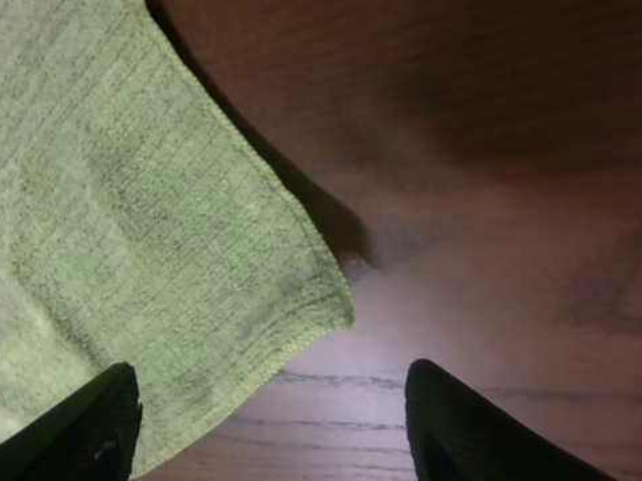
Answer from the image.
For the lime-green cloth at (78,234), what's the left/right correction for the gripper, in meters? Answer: I'd say 0.09 meters left.
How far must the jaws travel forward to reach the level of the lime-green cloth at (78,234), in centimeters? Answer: Still 12 centimeters.
